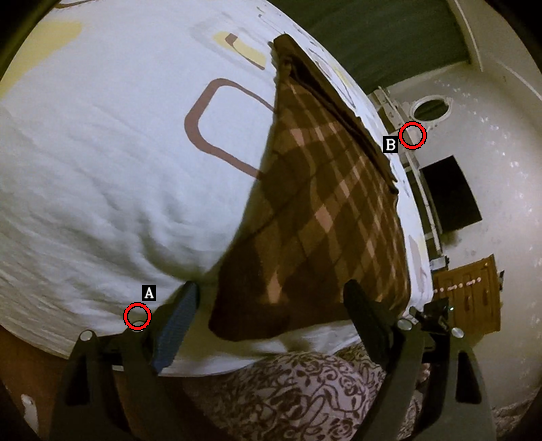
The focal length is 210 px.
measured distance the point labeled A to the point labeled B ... 295.6cm
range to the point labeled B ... 202.5cm
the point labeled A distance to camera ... 7.8cm
